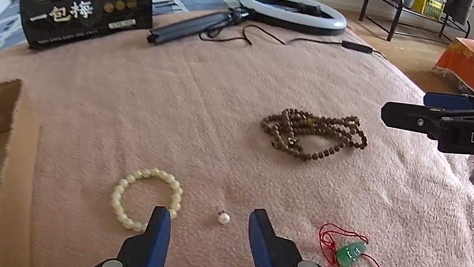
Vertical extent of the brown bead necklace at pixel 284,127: 2.6 centimetres.
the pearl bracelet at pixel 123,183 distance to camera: 22.2 centimetres.
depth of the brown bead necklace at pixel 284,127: 27.2 centimetres.
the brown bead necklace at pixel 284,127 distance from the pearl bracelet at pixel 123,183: 16.6 centimetres.
